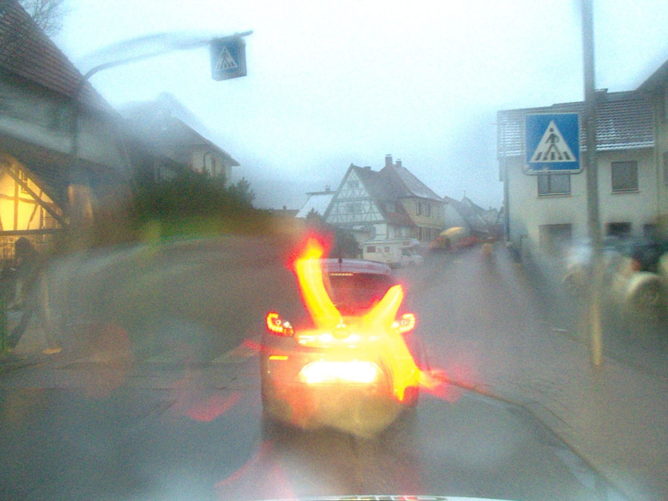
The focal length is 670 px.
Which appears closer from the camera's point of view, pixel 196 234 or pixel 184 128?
pixel 196 234

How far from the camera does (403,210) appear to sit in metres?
79.0

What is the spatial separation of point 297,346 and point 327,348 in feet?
0.93

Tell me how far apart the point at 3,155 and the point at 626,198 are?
2659 cm

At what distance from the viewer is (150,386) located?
8.14 metres

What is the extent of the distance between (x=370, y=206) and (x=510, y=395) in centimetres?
6638

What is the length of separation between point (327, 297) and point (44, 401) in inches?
246

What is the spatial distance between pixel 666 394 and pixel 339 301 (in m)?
3.56

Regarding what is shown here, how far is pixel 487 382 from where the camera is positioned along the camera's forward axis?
804cm

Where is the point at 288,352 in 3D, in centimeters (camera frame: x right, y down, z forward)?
(-42, 89, 620)

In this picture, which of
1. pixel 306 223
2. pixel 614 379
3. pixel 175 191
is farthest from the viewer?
pixel 306 223

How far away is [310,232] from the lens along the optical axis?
35.9 m

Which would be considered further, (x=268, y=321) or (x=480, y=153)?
(x=480, y=153)

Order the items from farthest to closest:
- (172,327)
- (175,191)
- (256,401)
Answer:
(175,191) → (172,327) → (256,401)

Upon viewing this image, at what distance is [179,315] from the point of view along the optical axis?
1789cm

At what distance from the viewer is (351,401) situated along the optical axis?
6083 millimetres

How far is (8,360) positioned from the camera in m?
9.64

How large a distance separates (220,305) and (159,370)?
1248cm

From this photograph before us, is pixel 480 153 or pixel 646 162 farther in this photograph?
pixel 646 162

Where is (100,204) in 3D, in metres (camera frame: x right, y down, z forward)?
(-5.94, -1.11, 17.37)

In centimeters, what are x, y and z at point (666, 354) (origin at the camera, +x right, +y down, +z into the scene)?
(457, 137, 912)

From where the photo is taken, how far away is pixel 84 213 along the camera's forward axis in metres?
17.4

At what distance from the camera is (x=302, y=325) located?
626 centimetres
